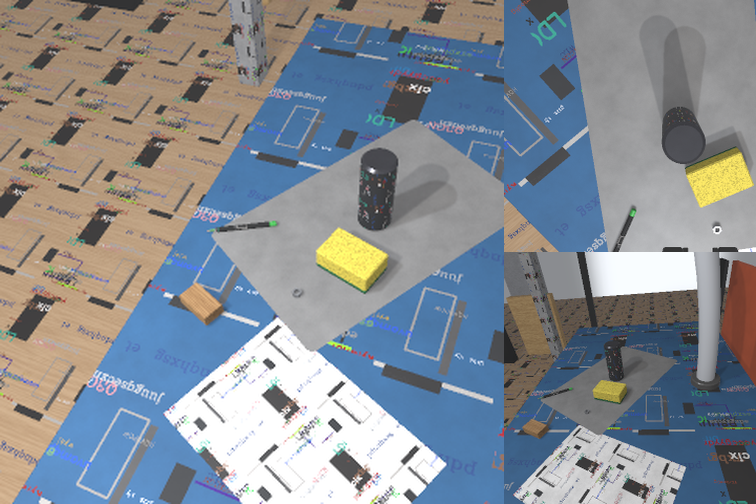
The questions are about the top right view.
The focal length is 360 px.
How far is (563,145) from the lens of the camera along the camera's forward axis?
584 millimetres

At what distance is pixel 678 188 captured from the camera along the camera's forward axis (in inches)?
22.84

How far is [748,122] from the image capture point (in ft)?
1.801

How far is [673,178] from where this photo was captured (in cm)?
57.8

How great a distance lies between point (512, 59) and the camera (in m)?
0.566

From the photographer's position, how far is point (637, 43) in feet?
1.781

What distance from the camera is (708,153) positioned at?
0.565m

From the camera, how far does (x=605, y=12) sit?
0.539m
